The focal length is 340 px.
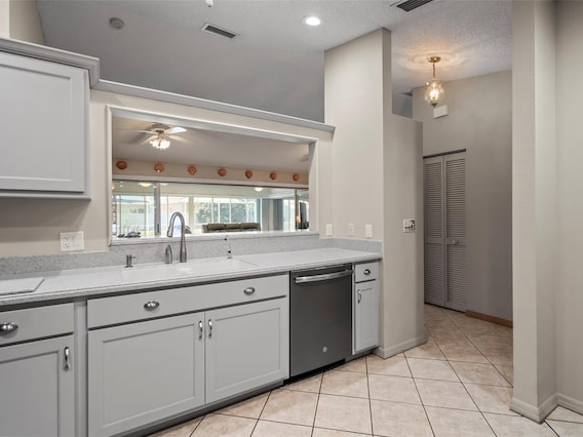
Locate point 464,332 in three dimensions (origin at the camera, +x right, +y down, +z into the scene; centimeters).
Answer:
(183, 121, 354)

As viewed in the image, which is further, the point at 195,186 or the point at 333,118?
the point at 195,186

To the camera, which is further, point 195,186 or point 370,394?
point 195,186

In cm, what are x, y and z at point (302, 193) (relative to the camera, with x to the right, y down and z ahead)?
(29, -68, 900)

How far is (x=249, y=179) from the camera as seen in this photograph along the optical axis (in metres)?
8.21

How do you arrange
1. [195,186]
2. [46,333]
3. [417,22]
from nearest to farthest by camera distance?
[46,333] → [417,22] → [195,186]

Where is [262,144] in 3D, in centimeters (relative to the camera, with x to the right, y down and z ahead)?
(-54, -137, 618)

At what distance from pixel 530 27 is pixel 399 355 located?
263 cm

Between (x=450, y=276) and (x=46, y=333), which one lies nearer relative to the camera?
(x=46, y=333)

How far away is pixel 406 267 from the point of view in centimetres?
316

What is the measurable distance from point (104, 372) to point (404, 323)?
8.09 ft

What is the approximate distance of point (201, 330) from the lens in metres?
1.99

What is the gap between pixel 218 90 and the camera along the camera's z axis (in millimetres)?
4574

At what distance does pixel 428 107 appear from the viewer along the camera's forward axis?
448 cm

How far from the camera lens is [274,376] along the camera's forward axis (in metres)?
2.30

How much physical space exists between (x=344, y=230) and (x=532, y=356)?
1.73m

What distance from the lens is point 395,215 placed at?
10.00 feet

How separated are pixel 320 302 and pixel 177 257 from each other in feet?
3.73

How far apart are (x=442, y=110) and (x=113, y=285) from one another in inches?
166

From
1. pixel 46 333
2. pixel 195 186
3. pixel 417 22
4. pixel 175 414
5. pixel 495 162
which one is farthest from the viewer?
pixel 195 186

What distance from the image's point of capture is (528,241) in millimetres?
2085

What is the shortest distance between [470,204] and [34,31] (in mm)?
4559

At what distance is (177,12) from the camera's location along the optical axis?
107 inches
